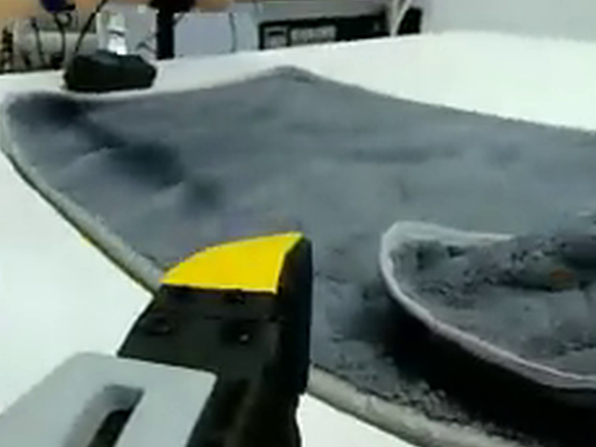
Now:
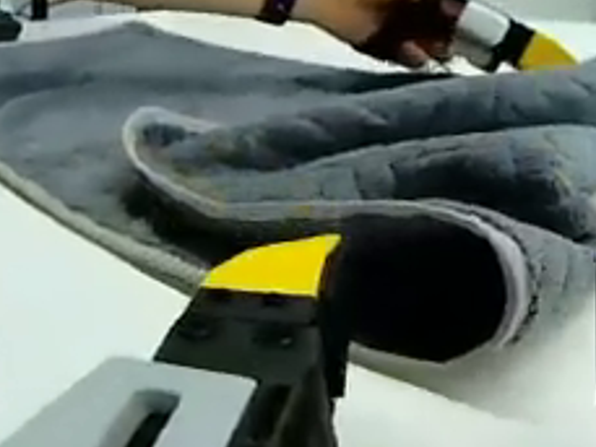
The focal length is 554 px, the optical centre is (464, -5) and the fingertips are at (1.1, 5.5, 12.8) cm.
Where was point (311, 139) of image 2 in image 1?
out of view
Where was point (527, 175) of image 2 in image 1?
out of view
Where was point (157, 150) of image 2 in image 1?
[416, 275]
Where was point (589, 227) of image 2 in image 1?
out of view
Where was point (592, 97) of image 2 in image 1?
out of view
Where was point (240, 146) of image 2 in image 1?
[527, 265]
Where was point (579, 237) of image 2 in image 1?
out of view
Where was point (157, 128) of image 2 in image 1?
[412, 247]
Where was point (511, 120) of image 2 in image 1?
out of view
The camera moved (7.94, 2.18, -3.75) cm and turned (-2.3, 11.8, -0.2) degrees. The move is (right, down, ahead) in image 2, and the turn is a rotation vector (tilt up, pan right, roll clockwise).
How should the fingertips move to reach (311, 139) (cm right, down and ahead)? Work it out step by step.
Same point in image 1: out of view, so can't triangulate
Depth: about 23.3 cm
Right of the camera: about -6.8 cm
Down from the camera: about 6.4 cm
From the fingertips = (right, down, depth) - fingertips = (-6.8, 6.4, 23.3) - (1.1, 5.5, 12.8) = (-7.9, 0.9, 10.5) cm
Between the fingers? no
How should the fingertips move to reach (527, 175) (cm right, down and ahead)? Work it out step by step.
Same point in image 1: out of view, so can't triangulate
Depth: about 18.2 cm
Right of the camera: about 2.1 cm
Down from the camera: about 6.2 cm
From the fingertips = (right, down, depth) - fingertips = (2.1, 6.2, 18.2) - (1.1, 5.5, 12.8) = (1.0, 0.7, 5.4) cm
Between the fingers? no
